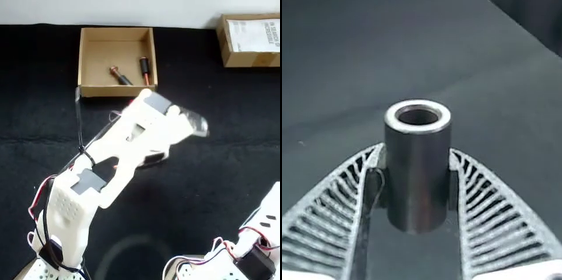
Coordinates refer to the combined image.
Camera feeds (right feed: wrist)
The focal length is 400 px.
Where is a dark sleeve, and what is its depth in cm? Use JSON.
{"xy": [418, 185], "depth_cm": 11.7}
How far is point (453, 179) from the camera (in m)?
0.122
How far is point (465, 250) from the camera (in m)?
0.089
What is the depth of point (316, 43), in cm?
38.4
